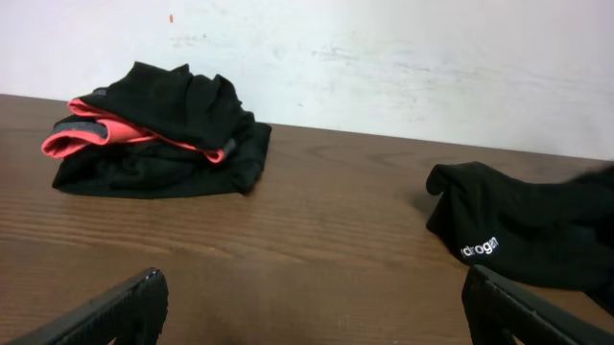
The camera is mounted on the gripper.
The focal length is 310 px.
Question: I need to know whether the white logo at (481,249) is less than 0.6 metres from the hand's fingertips.
1: No
2: Yes
Answer: 2: Yes

Question: How close are the fingertips to the black fabric at (549,223), distance-wise?
1: 0.718 metres
2: 0.367 metres
3: 0.188 metres
Answer: 2: 0.367 metres

